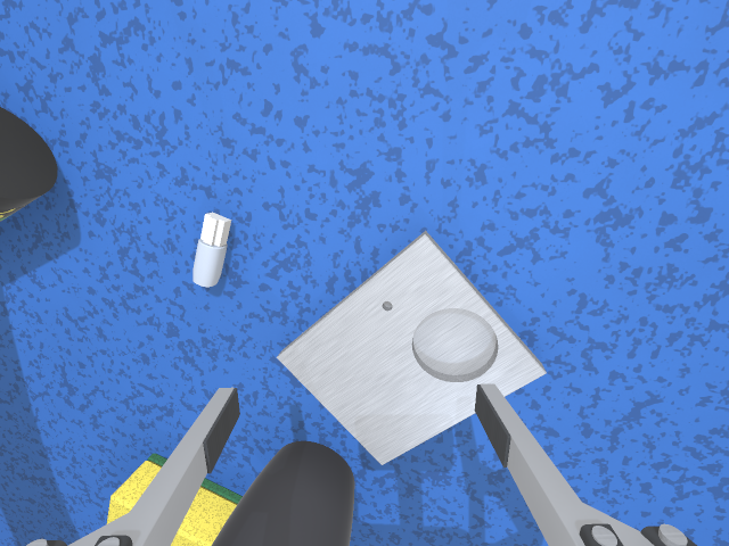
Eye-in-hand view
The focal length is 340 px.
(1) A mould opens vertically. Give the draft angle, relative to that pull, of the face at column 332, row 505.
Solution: 5°.
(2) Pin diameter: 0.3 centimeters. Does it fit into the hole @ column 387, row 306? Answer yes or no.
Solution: Yes.
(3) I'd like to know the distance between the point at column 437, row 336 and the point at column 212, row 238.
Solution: 13.2 centimeters.
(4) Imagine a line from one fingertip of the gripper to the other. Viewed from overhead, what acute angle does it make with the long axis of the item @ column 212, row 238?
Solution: 70°.
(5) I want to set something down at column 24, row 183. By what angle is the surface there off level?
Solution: 90°.
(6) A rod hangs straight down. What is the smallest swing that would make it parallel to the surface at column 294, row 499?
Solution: 4°.
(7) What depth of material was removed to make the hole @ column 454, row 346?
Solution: 0.7 centimeters.
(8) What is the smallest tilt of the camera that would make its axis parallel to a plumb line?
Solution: 21°.
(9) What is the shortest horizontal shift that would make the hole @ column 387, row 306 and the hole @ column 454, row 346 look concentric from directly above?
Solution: 4.0 centimeters.
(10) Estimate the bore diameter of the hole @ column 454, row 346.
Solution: 4.3 centimeters.
